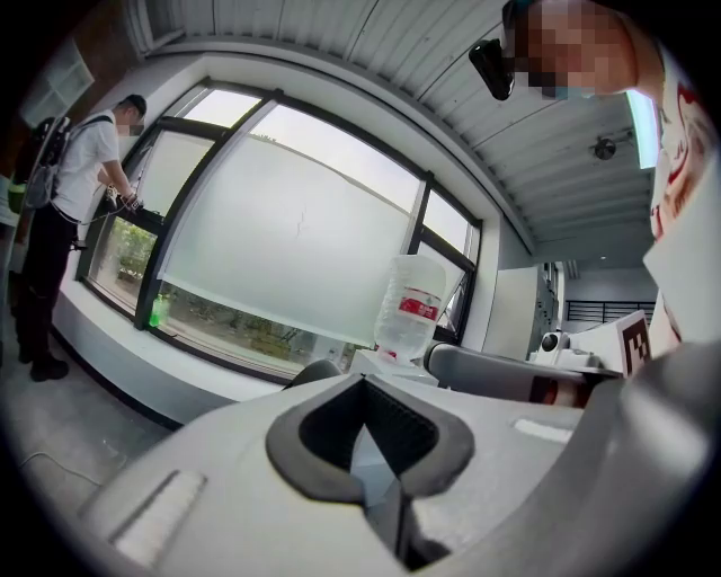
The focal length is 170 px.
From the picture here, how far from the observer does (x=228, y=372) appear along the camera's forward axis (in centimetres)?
78.0

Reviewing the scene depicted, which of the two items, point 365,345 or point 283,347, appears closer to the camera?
point 283,347

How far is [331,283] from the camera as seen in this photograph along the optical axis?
44.89 inches

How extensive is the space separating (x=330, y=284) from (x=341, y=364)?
1.982 feet

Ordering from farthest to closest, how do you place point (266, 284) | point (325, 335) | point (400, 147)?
1. point (400, 147)
2. point (325, 335)
3. point (266, 284)

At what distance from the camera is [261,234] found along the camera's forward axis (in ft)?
3.156

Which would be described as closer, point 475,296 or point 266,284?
point 266,284

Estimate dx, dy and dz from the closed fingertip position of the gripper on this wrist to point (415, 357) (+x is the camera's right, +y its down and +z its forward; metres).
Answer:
(0.205, 0.214, 0.532)

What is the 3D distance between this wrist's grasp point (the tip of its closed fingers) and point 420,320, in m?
0.555

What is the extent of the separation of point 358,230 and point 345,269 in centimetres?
31.4

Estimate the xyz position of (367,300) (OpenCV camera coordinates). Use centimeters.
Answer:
(4.3, 6.8, 124.2)

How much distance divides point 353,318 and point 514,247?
2.112 metres

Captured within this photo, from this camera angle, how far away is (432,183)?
1416 millimetres

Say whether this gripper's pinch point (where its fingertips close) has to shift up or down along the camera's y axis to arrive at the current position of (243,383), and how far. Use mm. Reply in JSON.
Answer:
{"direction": "down", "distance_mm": 458}

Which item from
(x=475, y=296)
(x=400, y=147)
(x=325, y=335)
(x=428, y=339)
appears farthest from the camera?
(x=475, y=296)

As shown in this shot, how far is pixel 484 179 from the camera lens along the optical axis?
1305 mm

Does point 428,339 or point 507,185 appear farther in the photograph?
point 507,185

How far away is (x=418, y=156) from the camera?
4.240ft

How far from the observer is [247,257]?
3.058 feet

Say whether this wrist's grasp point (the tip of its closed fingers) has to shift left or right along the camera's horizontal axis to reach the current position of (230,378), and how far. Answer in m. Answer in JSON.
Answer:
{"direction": "left", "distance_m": 0.734}

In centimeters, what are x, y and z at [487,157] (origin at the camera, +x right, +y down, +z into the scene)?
(125.0, -133.9, 121.2)

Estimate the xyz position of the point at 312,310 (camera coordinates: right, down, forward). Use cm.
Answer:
(-32.3, 12.8, 109.2)

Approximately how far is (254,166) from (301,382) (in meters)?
1.365

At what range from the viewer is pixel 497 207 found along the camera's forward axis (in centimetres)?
150.7

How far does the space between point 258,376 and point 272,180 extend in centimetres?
128.0

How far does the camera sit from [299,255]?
105.5 cm

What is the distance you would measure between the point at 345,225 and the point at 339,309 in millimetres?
593
